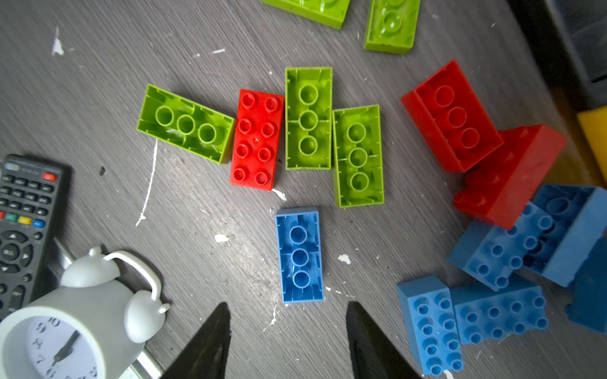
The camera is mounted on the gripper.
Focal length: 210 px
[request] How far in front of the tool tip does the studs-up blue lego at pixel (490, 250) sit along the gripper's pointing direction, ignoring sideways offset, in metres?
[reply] 0.054 m
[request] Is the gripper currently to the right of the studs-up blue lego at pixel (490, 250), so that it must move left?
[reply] no
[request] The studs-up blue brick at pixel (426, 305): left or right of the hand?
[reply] right
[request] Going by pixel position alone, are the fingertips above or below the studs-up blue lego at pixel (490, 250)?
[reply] below
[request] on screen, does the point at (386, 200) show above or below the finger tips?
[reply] above
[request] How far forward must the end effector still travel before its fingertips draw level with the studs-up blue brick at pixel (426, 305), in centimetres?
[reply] 4.2 cm
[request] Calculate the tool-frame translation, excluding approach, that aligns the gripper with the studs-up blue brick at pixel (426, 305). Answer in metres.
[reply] 0.103 m to the right / 0.054 m down
